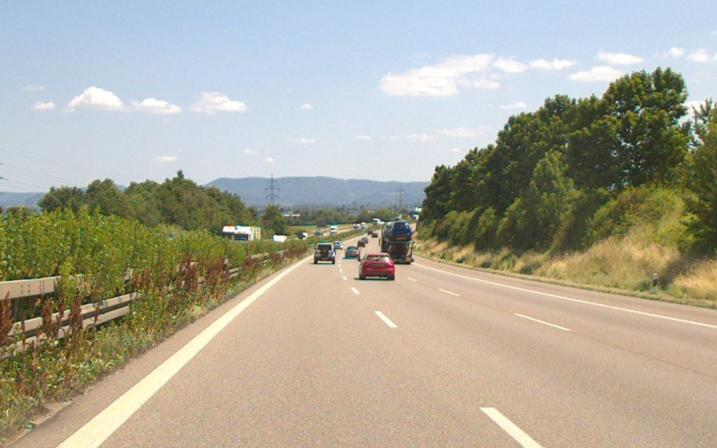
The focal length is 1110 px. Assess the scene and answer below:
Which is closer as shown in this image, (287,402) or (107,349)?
(287,402)

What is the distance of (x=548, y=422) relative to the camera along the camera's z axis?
1028 cm

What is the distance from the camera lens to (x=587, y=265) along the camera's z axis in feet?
224

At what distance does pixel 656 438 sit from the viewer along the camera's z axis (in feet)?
31.0

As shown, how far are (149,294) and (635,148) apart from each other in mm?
62788

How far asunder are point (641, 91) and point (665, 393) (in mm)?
69515

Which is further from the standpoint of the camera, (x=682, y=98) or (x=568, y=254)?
(x=682, y=98)

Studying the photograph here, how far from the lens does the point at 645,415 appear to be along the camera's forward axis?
1085cm

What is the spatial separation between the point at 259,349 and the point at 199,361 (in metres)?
2.11

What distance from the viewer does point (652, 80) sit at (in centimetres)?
7987

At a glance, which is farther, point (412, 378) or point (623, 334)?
point (623, 334)

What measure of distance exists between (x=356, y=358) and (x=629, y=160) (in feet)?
212

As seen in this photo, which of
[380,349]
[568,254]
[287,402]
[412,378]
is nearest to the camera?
[287,402]

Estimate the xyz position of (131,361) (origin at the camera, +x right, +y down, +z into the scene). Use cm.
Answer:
(-305, 177, 1485)

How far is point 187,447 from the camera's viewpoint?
8543mm

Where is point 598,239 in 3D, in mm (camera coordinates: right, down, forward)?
(15627, 1016, 72970)

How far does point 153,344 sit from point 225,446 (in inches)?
351

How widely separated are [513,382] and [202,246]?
21.4m

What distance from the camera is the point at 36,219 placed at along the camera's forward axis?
13409 mm

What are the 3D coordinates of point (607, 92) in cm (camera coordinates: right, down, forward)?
(1775, -894, 8006)

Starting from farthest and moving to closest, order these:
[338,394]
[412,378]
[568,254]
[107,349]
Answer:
[568,254]
[107,349]
[412,378]
[338,394]

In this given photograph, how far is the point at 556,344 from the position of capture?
62.8 ft

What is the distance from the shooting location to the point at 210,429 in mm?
9463
